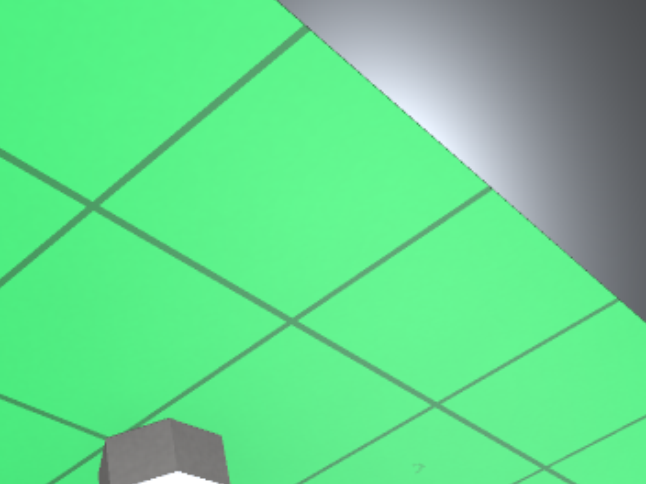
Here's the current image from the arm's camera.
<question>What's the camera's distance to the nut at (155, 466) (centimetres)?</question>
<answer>10.8 centimetres</answer>
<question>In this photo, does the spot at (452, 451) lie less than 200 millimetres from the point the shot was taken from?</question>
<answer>yes</answer>
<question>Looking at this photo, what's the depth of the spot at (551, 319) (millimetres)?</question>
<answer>113 millimetres</answer>
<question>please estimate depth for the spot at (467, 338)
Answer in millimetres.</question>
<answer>112 millimetres</answer>
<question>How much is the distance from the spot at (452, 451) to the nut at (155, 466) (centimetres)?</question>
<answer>4.0 centimetres</answer>
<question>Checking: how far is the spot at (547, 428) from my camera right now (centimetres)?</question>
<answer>13.0 centimetres</answer>
